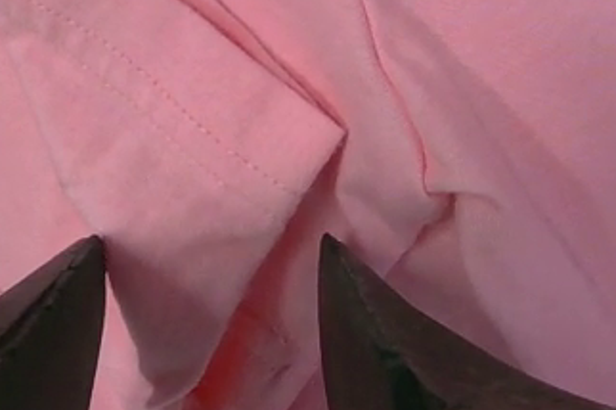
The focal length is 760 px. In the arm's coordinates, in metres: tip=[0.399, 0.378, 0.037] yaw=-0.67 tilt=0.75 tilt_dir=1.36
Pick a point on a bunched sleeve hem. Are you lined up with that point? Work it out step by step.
Bunched sleeve hem: at (220, 167)
Spot straight below the gripper: (212, 253)
Gap right in the image ≈ 0.001 m
Gap up in the image ≈ 0.017 m
Image right, in the arm's axes = (cos(yaw), sin(yaw)) = (cos(-0.67), sin(-0.67)) = (0.784, -0.621)
Image up, in the arm's axes = (-sin(yaw), cos(yaw)) = (0.621, 0.784)
Move = gap right × image right + gap up × image up = 0.001 × (0.784, -0.621) + 0.017 × (0.621, 0.784) = (0.011, 0.013) m
Goal = tip + move = (0.399, 0.378) + (0.011, 0.013) = (0.410, 0.391) m
Length of the move = √(0.011² + 0.013²) = 0.017 m
Lined up (within 0.02 m)? 0.017 < 0.02, so yes
